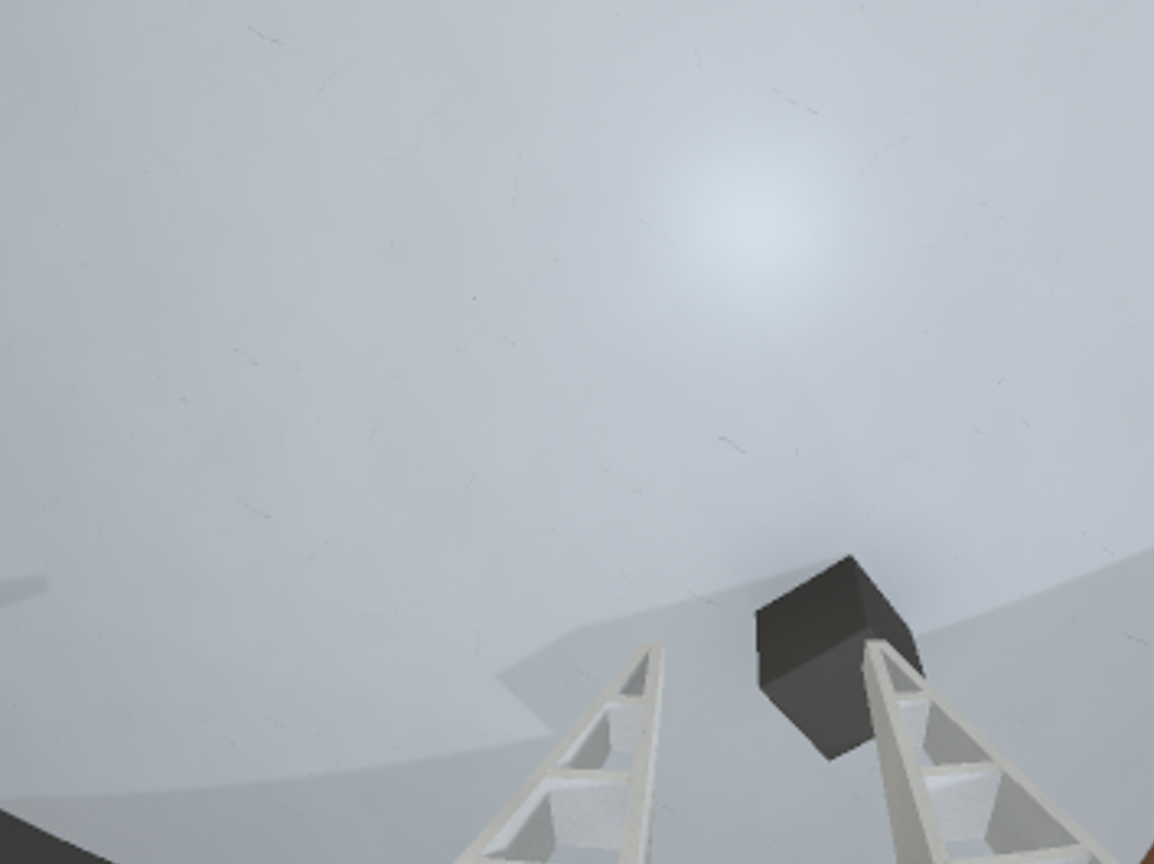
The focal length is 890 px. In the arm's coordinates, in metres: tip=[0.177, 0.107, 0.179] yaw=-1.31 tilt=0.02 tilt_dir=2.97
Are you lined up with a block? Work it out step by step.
Block: pixel (826, 653)
Spot straight below the gripper: (747, 391)
Gap right in the picture ~ 0.028 m
Gap up in the picture ~ -0.077 m
Picture right, in the arm's axes = (cos(yaw), sin(yaw)) = (cos(-1.31), sin(-1.31)) = (0.258, -0.966)
Picture up, in the arm's axes = (-sin(yaw), cos(yaw)) = (0.966, 0.258)
Move = gap right * picture right + gap up * picture up = 0.028 * (0.258, -0.966) + (-0.077) * (0.966, 0.258) = (-0.067, -0.047) m
Goal = tip + move = (0.177, 0.107) + (-0.067, -0.047) = (0.110, 0.060) m
Length of the move = sqrt((-0.067)**2 + (-0.047)**2) = 0.082 m
Lined up (within 0.02 m)? 0.082 >= 0.02, so no
